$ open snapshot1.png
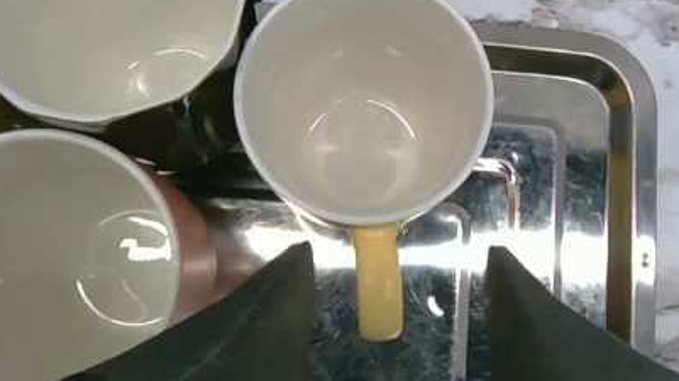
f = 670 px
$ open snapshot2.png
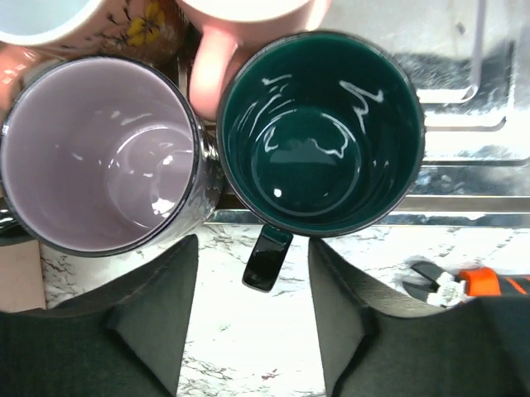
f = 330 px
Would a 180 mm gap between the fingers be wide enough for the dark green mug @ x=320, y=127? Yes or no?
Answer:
yes
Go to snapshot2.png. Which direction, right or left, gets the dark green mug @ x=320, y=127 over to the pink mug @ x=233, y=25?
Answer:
left
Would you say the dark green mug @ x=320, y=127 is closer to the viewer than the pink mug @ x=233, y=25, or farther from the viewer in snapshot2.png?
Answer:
farther
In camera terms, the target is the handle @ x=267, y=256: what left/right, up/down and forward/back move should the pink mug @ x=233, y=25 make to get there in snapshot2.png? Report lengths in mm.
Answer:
right: 13 mm, down: 92 mm and forward: 30 mm
